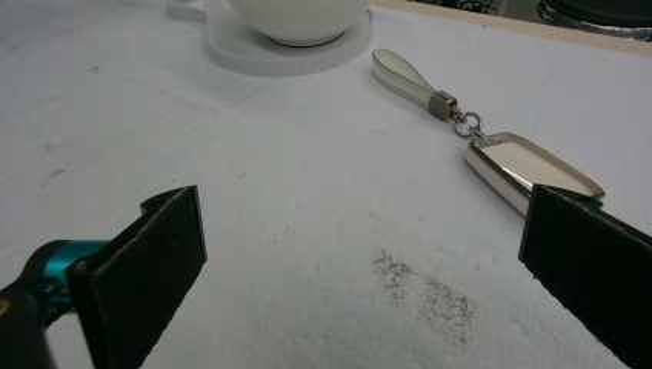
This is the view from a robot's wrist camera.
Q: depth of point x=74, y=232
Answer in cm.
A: 18.6cm
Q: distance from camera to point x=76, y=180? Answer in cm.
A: 21.3cm
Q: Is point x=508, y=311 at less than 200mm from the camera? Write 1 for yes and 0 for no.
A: 1
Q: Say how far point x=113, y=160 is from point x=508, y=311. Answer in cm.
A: 24.9cm
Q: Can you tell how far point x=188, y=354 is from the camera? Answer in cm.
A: 14.1cm
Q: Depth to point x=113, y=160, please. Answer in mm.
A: 225mm
